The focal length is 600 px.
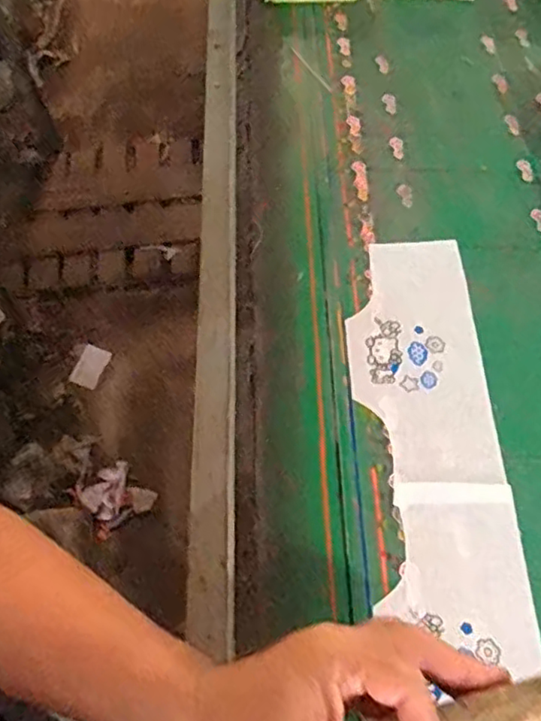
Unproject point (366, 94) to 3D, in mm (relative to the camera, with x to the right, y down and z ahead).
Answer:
(126, -351, 768)

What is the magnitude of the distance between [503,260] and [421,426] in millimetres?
229

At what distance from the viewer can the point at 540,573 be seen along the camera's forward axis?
54.5 centimetres

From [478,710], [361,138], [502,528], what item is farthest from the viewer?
[361,138]

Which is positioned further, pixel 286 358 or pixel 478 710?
pixel 286 358

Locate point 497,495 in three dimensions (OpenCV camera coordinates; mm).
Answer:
(205, 120, 567)

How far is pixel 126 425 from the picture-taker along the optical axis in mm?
1481

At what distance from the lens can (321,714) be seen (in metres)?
0.33

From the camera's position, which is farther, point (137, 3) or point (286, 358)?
point (137, 3)

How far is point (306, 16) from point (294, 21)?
0.02m

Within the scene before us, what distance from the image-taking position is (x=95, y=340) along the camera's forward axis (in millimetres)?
1543

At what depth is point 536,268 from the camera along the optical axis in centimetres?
67.8

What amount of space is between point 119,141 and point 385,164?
131.4 cm

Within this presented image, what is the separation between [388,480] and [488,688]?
22.7 cm

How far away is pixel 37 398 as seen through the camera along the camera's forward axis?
1.51 m

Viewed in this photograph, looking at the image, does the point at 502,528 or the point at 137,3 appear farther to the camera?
the point at 137,3

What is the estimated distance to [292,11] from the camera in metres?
0.82

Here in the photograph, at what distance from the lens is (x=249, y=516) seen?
22.68 inches

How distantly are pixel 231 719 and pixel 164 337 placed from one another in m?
1.26

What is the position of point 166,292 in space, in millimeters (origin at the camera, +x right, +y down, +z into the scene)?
(-280, -186, 1590)

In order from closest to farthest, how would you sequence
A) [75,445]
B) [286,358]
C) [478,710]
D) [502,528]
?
[478,710], [502,528], [286,358], [75,445]

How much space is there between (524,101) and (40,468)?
120.8 centimetres

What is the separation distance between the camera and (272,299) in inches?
26.01
